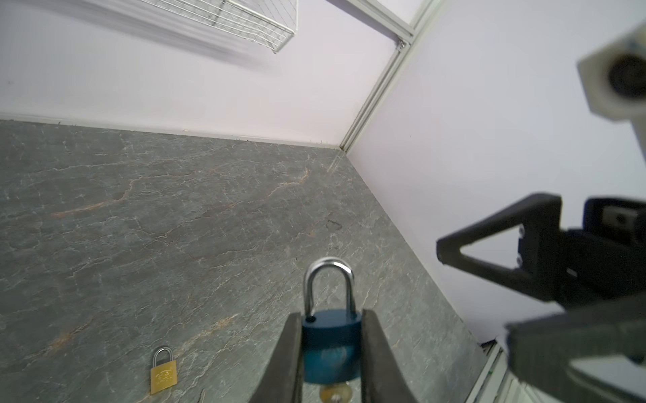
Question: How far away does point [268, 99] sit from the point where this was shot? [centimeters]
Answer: The depth is 61.4 centimetres.

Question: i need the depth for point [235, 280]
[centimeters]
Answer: Point [235, 280] sits about 37.8 centimetres away.

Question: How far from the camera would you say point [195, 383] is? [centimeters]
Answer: Maybe 27.9 centimetres.

